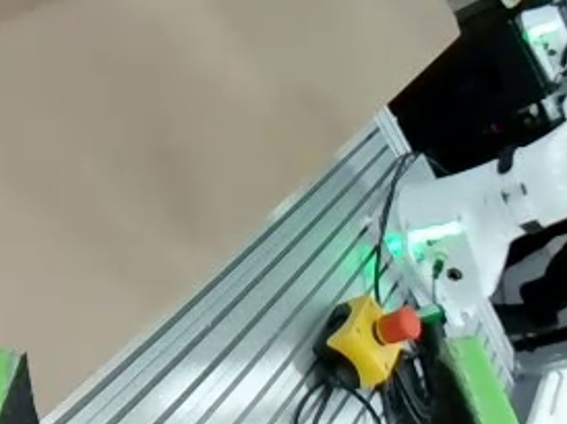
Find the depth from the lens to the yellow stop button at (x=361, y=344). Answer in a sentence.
From the viewpoint of this photo, the yellow stop button at (x=361, y=344) is 813 mm away.
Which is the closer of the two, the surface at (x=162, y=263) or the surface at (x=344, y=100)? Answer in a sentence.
Out of the surface at (x=162, y=263) and the surface at (x=344, y=100), closest to the camera is the surface at (x=162, y=263).
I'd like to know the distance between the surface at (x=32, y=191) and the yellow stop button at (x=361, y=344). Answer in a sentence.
As the crow flies, the surface at (x=32, y=191) to the yellow stop button at (x=361, y=344) is 476 mm.
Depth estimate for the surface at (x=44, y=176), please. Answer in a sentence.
Looking through the camera, the surface at (x=44, y=176) is about 440 mm away.
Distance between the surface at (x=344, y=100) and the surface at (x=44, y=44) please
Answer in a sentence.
The real-world distance between the surface at (x=344, y=100) and the surface at (x=44, y=44) is approximately 355 mm.
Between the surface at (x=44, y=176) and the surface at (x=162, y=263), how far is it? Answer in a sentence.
From the surface at (x=162, y=263) to the surface at (x=44, y=176) it is 101 mm.
